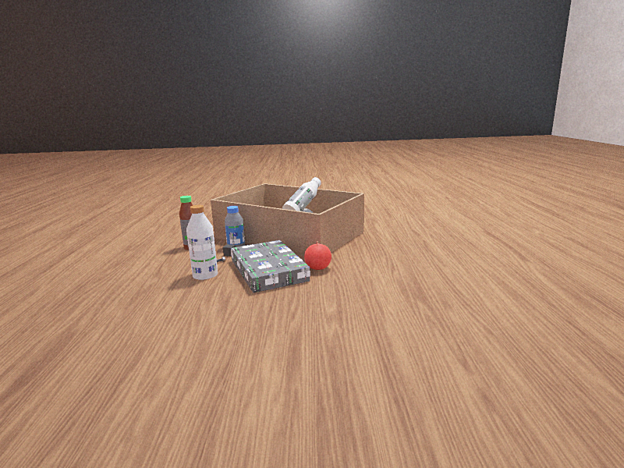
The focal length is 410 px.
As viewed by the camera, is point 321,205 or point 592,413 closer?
point 592,413

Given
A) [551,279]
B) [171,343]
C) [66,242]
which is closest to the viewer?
[171,343]

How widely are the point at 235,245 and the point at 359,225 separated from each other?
0.379 meters

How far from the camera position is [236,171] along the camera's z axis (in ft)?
7.971

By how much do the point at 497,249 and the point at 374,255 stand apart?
0.326 meters

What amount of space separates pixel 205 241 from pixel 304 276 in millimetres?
242

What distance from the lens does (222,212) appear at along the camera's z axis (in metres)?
1.212

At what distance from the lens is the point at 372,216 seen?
1.430m

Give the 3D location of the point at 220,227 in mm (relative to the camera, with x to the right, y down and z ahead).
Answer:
(-275, -20, 1236)

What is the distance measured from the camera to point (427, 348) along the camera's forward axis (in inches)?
26.77

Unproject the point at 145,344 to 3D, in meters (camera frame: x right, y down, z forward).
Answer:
(-0.291, 0.193, 0.718)

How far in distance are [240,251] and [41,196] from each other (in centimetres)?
140.8

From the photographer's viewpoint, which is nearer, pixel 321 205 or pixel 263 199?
pixel 321 205

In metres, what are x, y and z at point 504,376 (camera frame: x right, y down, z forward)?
(0.283, 0.210, 0.607)

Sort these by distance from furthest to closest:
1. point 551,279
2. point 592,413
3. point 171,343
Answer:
point 551,279 → point 171,343 → point 592,413

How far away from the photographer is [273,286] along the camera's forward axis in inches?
35.79

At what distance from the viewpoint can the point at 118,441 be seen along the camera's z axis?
1.687 feet

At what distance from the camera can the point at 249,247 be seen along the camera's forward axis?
3.493 ft

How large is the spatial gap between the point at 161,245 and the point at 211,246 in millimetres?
327

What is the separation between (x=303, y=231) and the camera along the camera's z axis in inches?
42.21

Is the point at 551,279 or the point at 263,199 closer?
the point at 551,279

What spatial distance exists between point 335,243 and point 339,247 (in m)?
0.025

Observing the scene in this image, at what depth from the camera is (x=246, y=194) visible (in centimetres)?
135.2
